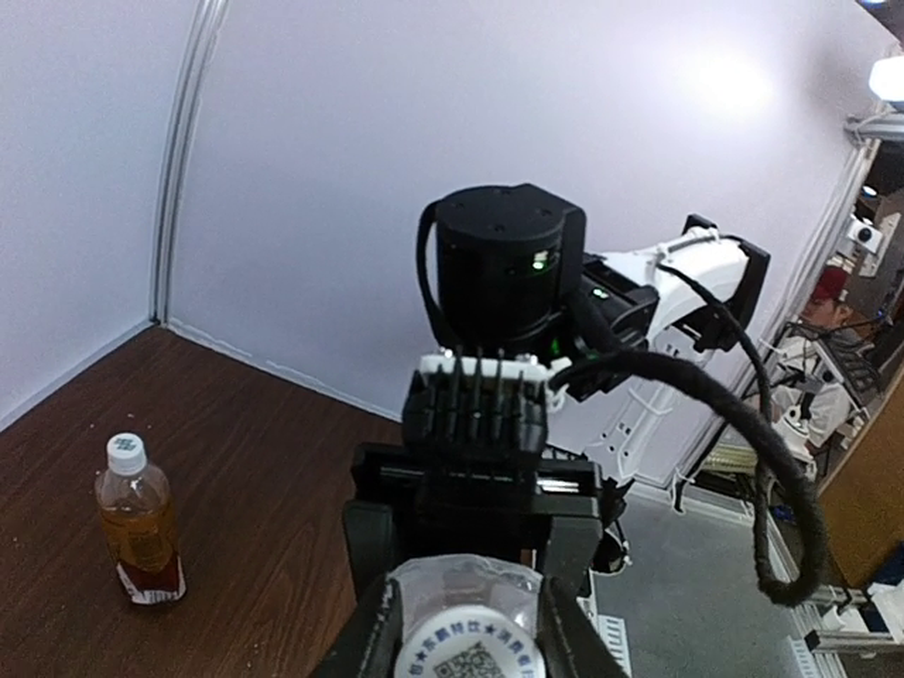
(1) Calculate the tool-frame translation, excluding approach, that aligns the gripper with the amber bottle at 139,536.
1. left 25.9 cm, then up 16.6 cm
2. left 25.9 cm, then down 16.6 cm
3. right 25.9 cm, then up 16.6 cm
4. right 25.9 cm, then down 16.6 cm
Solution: 2. left 25.9 cm, then down 16.6 cm
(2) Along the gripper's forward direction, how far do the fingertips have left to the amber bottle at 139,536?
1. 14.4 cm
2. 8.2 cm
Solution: 1. 14.4 cm
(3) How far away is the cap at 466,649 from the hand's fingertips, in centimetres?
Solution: 1.8 cm
